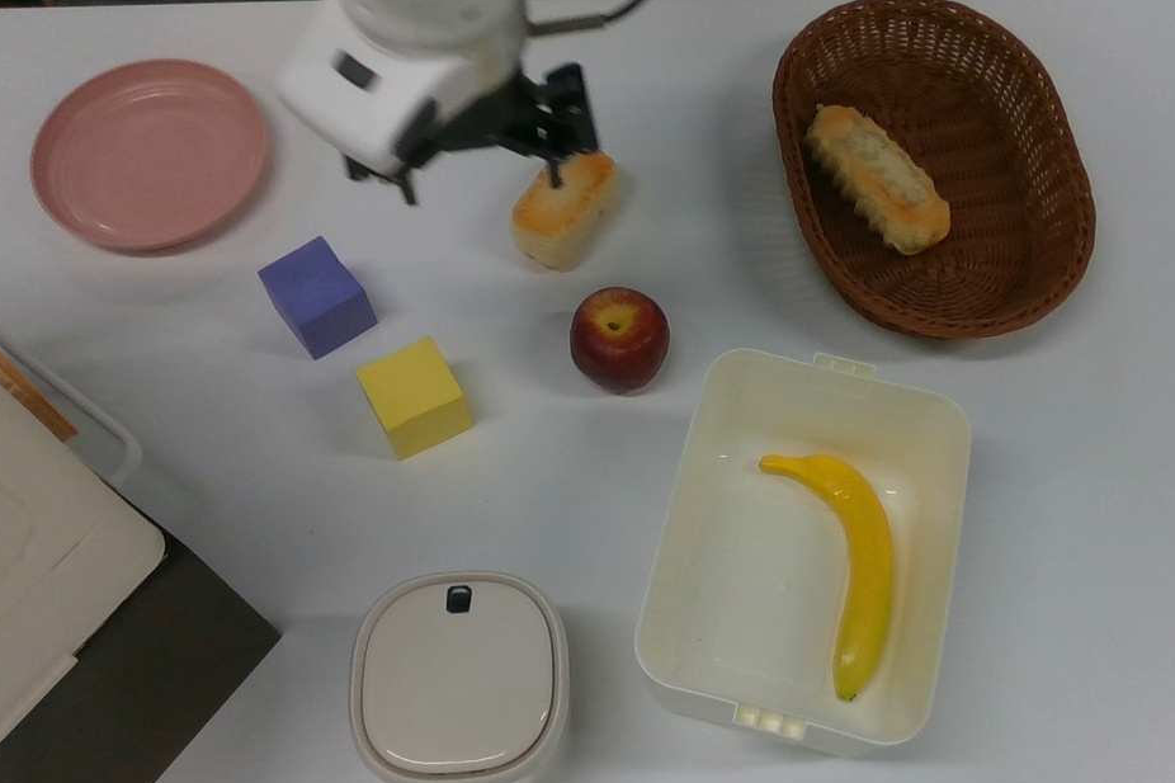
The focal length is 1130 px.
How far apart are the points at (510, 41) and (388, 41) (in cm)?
6.1
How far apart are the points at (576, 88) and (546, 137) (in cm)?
6.1
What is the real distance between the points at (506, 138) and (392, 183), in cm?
9.7
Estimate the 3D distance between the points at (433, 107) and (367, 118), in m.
0.035
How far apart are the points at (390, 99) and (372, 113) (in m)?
0.010
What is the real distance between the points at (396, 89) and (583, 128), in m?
0.162
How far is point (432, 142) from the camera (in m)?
0.640
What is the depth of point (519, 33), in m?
0.552
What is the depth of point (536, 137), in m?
0.669
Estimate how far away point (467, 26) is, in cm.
51.0
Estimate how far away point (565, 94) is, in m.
0.639
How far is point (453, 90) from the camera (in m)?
0.542
